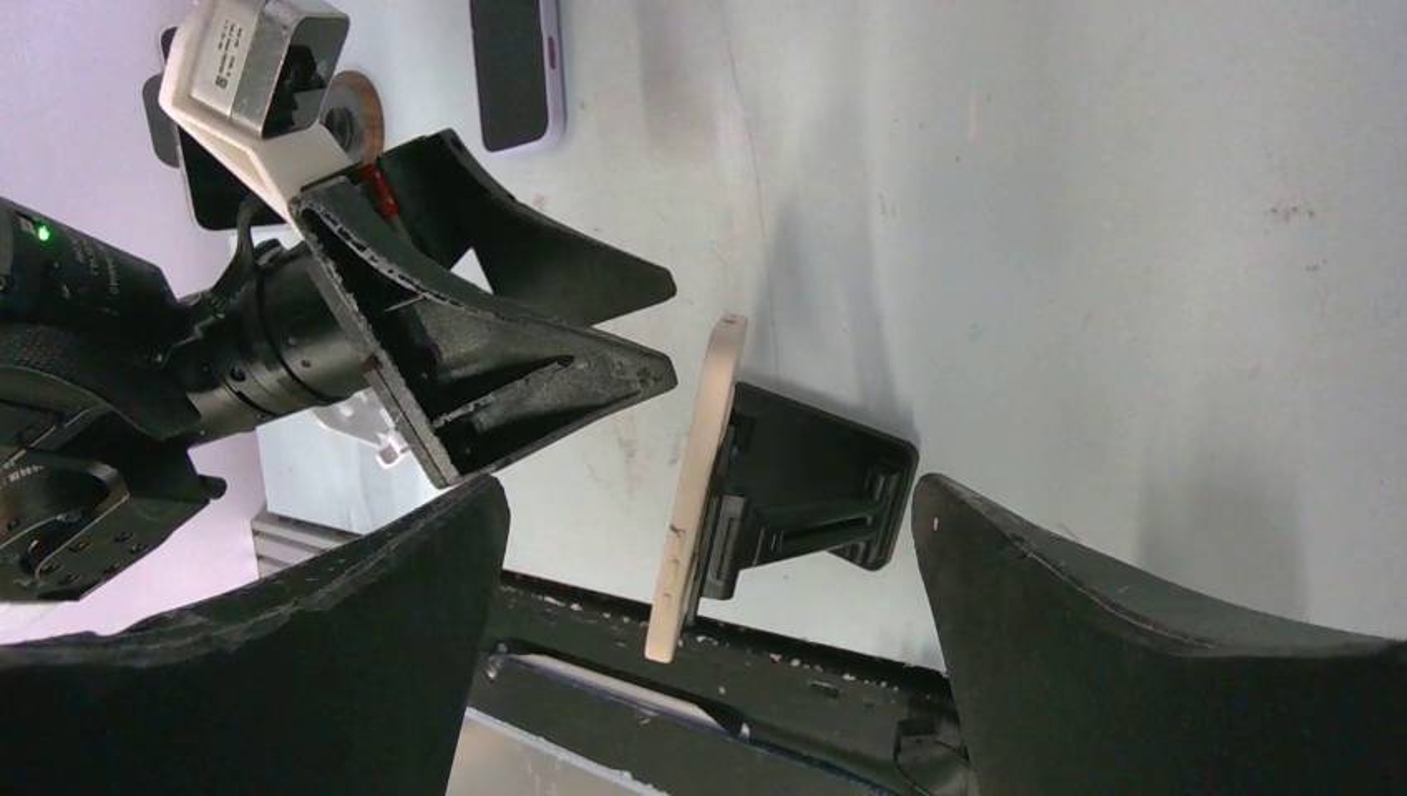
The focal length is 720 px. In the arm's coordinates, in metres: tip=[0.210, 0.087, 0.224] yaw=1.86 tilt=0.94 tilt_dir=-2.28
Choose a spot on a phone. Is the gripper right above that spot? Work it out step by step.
Phone: pixel (505, 82)
Where the gripper would land: (999, 380)
Offset right in the picture: about -0.311 m
Offset up in the picture: about 0.180 m
Picture right, in the arm's axes = (cos(yaw), sin(yaw)) = (cos(1.86), sin(1.86)) = (-0.285, 0.958)
Picture up, in the arm's axes = (-sin(yaw), cos(yaw)) = (-0.958, -0.285)
Move = offset right * picture right + offset up * picture up = -0.311 * (-0.285, 0.958) + 0.180 * (-0.958, -0.285) = (-0.084, -0.349) m
Goal = tip + move = (0.210, 0.087) + (-0.084, -0.349) = (0.126, -0.262) m
Distance to move = sqrt((-0.084)^2 + (-0.349)^2) = 0.359 m
Lined up (within 0.02 m)? 0.359 >= 0.02, so no
